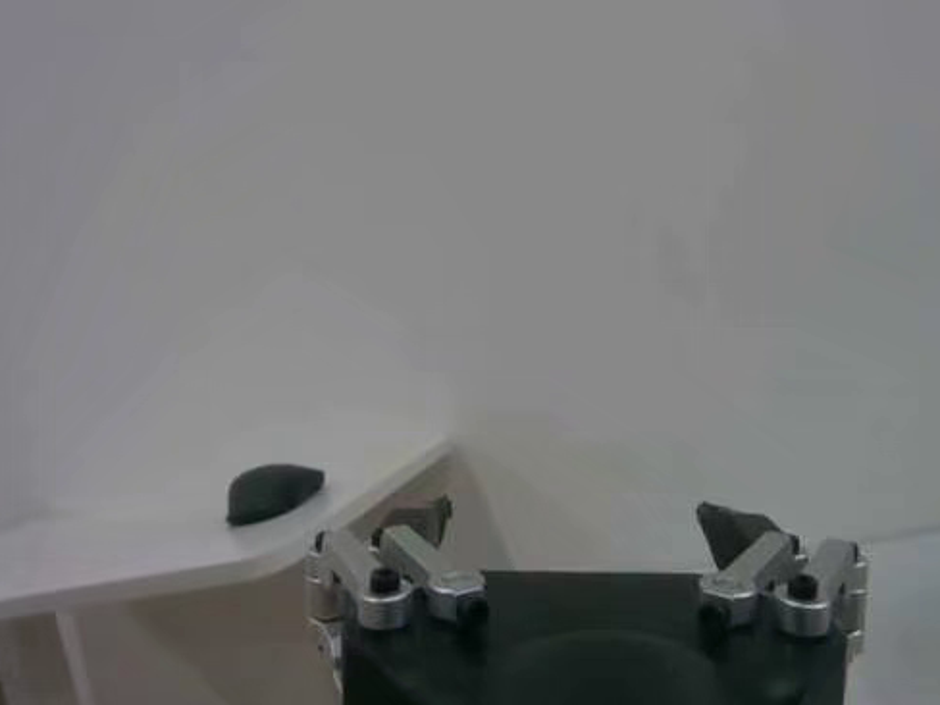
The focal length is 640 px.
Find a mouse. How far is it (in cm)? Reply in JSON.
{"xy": [276, 488], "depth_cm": 56.2}
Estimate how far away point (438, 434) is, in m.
0.756
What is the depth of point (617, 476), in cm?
72.3
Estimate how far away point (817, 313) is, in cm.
65.6
